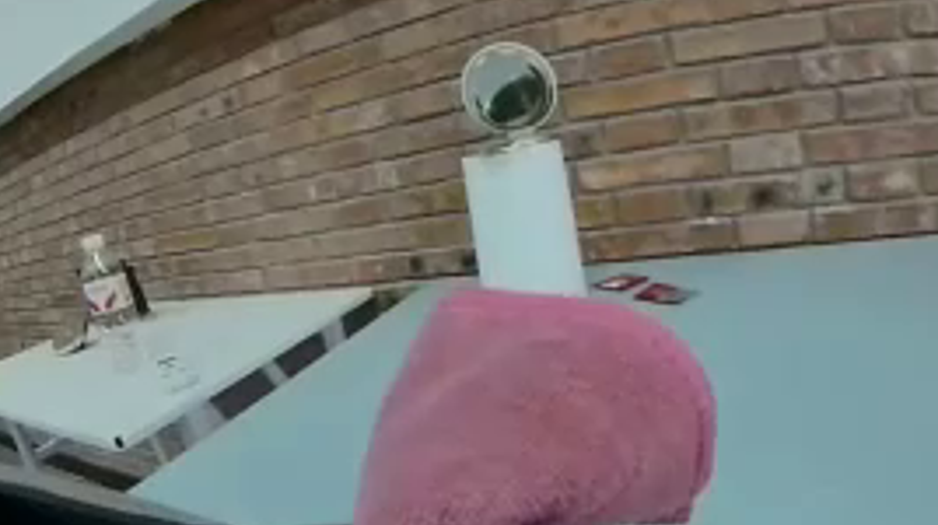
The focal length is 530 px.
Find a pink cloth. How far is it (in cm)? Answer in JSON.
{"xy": [530, 411], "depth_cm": 9.4}
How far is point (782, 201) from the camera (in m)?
0.703
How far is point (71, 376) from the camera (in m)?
0.810
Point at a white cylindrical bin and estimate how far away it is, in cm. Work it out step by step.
Pixel: (523, 194)
Opposite edges: (475, 229), (572, 215)
Size in the image = √((572 - 475)² + (229 - 215)²) = 98 px
True size ≈ 12.1 cm
Depth = focal length · true size / size in the image = 530 · 12.1 / 98 = 65.4 cm
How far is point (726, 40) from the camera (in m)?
0.683
